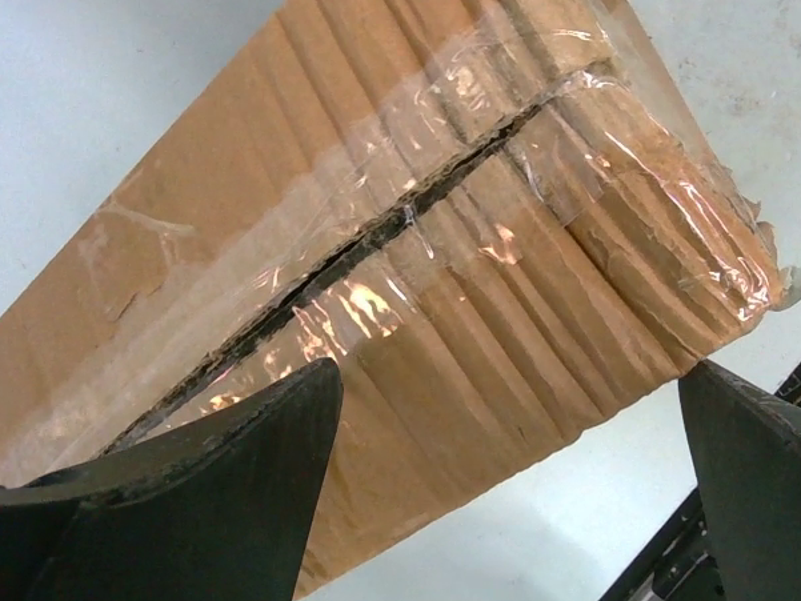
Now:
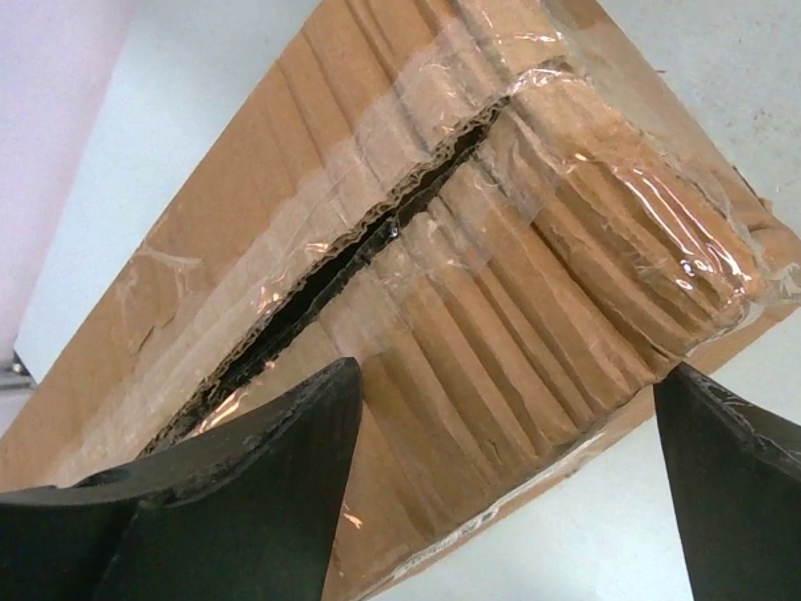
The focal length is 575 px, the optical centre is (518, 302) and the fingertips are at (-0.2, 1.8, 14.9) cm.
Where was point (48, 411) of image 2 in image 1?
out of view
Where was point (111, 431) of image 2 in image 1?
[91, 399]
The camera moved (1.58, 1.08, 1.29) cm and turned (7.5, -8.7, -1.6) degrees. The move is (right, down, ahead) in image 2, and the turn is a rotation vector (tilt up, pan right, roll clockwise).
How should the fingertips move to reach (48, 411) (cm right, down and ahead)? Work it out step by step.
In image 1: out of view, so can't triangulate
Depth ~ 20.7 cm
Right of the camera ~ -17.2 cm
Down from the camera ~ 4.0 cm
Offset = (right, down, depth) - fingertips = (-17.2, 4.0, 20.7) - (-0.2, 1.8, 14.9) = (-17.0, 2.2, 5.8) cm
Would the fingertips close on that exact spot? no
